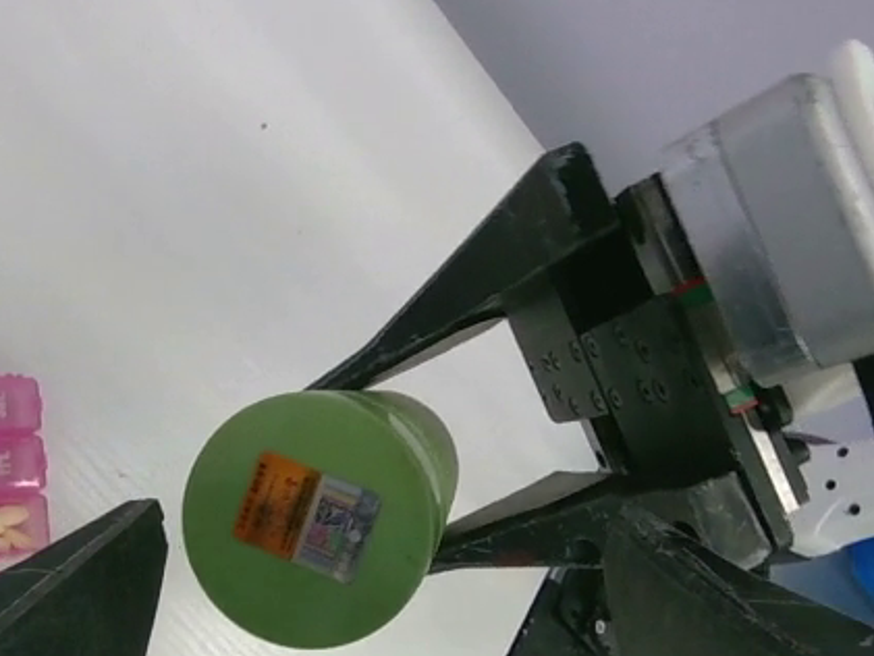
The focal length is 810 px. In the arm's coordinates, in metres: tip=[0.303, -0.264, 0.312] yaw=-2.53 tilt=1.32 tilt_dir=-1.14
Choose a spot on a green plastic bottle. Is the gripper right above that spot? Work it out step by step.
Green plastic bottle: pixel (318, 495)
Going straight down, the gripper lands at: (374, 528)
Offset right in the picture ≈ -0.009 m
Offset up in the picture ≈ 0.006 m
Picture right, in the arm's axes = (cos(yaw), sin(yaw)) = (cos(-2.53), sin(-2.53)) = (-0.819, -0.574)
Picture up, in the arm's axes = (-sin(yaw), cos(yaw)) = (0.574, -0.819)
Move = offset right × picture right + offset up × picture up = -0.009 × (-0.819, -0.574) + 0.006 × (0.574, -0.819) = (0.011, 0.000) m
Goal = tip + move = (0.303, -0.264) + (0.011, 0.000) = (0.314, -0.264) m
Distance to move = √(0.011² + 0.000²) = 0.011 m
Lined up (within 0.02 m)? 0.011 < 0.02, so yes
